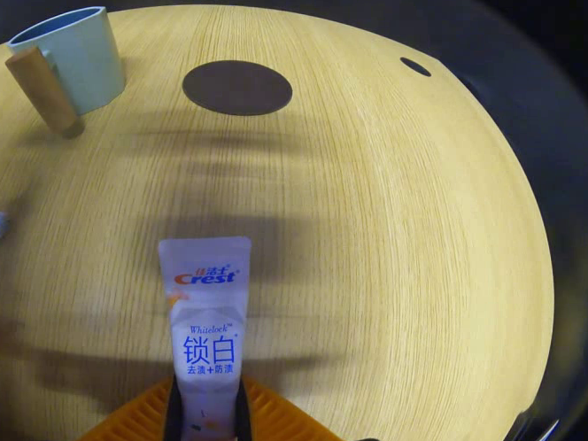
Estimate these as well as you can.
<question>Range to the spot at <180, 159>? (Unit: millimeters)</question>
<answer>166 mm.</answer>
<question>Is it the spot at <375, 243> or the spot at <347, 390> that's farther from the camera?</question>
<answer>The spot at <375, 243>.</answer>
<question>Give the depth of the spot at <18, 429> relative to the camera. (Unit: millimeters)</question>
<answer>59 mm.</answer>
